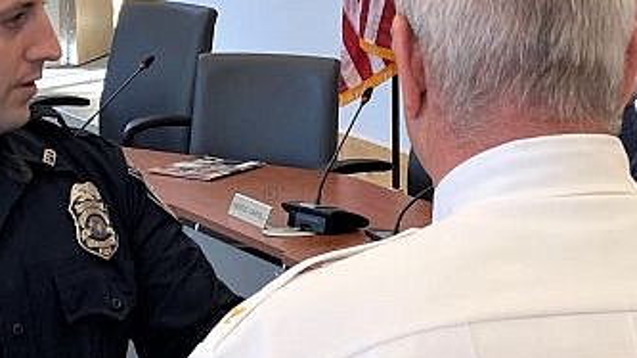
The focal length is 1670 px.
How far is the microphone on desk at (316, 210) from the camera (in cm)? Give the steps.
Endpoints: (367, 90), (363, 228)
True size: about 31.6 cm
Size in the image = sqrt((367 - 363)^2 + (228 - 90)^2) = 138 px
Distance from the camera = focal length * true size / size in the image = 1670 * 31.6 / 138 = 382.4 cm
